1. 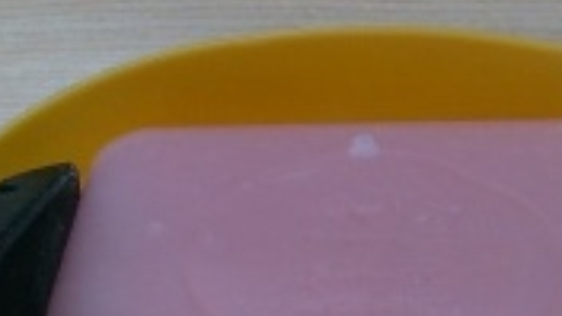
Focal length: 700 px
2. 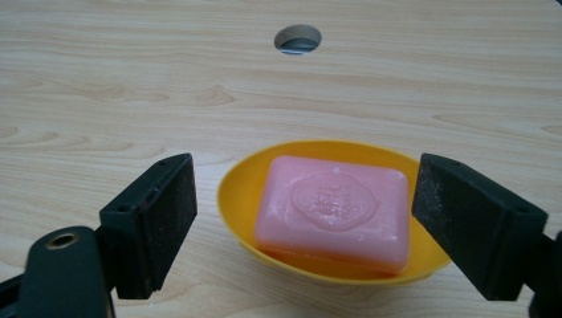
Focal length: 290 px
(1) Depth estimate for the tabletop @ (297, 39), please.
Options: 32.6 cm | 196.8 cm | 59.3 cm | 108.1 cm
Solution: 32.6 cm
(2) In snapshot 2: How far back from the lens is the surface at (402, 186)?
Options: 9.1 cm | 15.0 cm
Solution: 15.0 cm
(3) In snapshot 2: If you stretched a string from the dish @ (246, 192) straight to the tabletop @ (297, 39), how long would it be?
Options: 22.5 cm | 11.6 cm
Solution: 22.5 cm
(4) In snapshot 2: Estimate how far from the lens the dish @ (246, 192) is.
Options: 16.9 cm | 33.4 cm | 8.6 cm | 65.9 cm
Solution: 16.9 cm
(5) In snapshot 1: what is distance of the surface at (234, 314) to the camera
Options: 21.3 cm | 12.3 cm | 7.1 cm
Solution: 7.1 cm
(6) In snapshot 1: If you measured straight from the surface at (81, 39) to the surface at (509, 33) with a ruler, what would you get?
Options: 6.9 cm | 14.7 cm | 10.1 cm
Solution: 10.1 cm
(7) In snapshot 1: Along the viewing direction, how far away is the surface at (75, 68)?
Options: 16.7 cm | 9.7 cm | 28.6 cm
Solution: 16.7 cm
